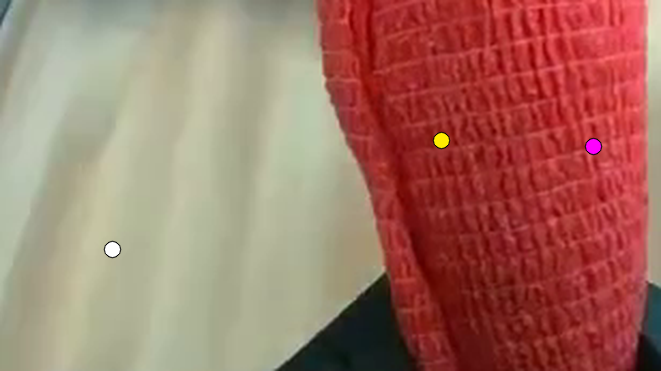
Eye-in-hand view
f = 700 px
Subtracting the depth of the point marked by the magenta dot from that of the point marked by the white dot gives thirteen inches.
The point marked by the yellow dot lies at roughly three inches from the camera.
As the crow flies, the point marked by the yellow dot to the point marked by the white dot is fourteen inches.
